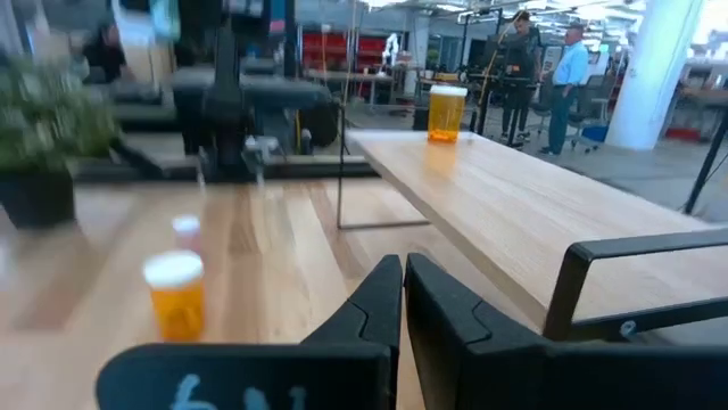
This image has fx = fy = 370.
Operator: What's the depth to the white cap at column 173, row 268?
Robot: 30.5 cm
Operator: How far left/right must the TCP travel to sit in line with the white cap at column 173, row 268?
Robot: left 17.2 cm
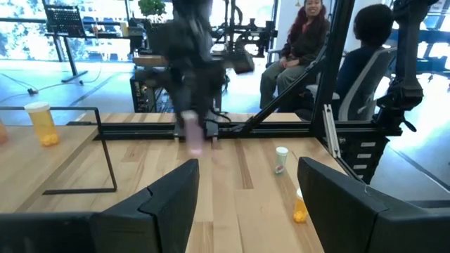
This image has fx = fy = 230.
Operator: What's the depth to the white cap at column 38, row 106?
Robot: 30.7 cm
Operator: How far left/right must the TCP travel to sit in line with the white cap at column 38, row 106?
Robot: left 26.9 cm
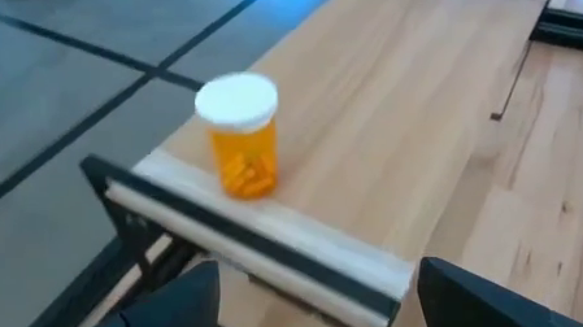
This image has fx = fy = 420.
Operator: What's the depth to the small bottle at column 236, row 101?
Robot: 22.8 cm
Operator: How far left/right must the TCP travel to sit in line with the small bottle at column 236, row 101?
Robot: left 3.4 cm
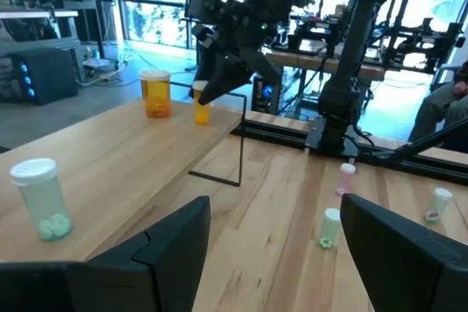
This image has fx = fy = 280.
Operator: What's the depth to the small bottle at column 34, row 173?
Robot: 19.7 cm
Operator: How far left/right must the TCP travel to sit in line with the small bottle at column 34, row 173?
Robot: left 16.3 cm
